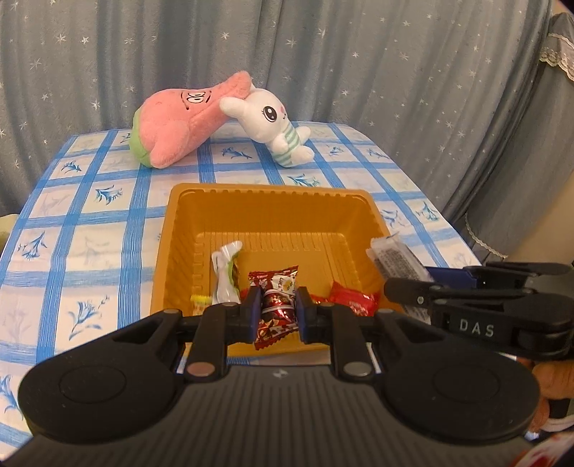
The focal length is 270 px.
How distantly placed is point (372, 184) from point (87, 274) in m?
0.52

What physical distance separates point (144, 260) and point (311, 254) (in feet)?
0.74

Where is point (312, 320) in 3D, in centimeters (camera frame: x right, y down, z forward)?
(1.3, 3.6, 10.0)

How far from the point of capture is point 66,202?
353 millimetres

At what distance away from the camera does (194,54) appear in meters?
0.57

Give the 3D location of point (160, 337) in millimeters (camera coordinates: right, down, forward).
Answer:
(-37, 34, 73)

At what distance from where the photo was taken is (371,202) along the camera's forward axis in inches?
14.24

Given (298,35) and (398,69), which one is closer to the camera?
(298,35)

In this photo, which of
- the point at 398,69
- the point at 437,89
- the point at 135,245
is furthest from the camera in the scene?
the point at 437,89

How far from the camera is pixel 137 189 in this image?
1.327ft

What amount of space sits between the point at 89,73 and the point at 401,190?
0.78 meters

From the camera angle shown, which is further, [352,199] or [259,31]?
[259,31]

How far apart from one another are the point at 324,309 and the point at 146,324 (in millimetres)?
67

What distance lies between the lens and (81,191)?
37.8 centimetres

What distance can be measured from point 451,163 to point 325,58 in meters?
0.77

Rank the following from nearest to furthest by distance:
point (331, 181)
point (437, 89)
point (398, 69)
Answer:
point (331, 181) → point (398, 69) → point (437, 89)

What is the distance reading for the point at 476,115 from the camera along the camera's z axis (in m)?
0.84

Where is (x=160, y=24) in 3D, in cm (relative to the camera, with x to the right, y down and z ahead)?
(-28.6, -48.6, 45.8)

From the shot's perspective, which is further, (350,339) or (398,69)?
(398,69)

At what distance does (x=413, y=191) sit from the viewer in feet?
1.75

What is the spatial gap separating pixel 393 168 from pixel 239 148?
0.36m

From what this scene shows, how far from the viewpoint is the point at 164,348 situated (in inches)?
2.79

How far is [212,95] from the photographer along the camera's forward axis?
1.356 feet
